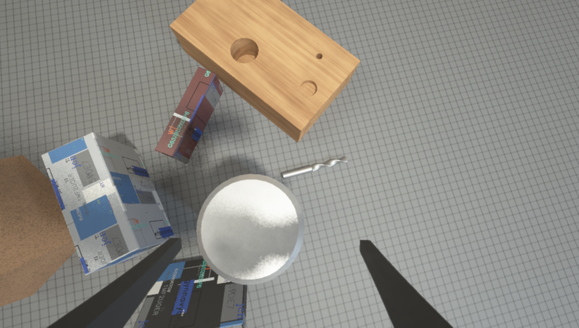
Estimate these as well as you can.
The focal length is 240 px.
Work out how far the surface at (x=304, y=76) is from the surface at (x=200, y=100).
4.2 inches
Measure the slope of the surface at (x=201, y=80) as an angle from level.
0°
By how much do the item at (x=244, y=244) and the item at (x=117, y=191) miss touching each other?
2.4 inches
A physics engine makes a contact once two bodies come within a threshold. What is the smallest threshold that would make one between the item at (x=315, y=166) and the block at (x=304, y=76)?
1.2 inches
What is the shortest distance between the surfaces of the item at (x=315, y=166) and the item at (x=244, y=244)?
0.6 inches
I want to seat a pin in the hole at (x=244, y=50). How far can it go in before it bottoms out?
1.1 inches
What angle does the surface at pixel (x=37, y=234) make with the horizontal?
55°
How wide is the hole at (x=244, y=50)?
1.1 inches
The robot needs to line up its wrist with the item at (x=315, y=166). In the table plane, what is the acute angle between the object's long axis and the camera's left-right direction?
15°
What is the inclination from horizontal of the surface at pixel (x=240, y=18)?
0°
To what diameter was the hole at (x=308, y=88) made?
0.7 inches
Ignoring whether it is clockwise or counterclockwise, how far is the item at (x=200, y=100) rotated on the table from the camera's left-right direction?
68°
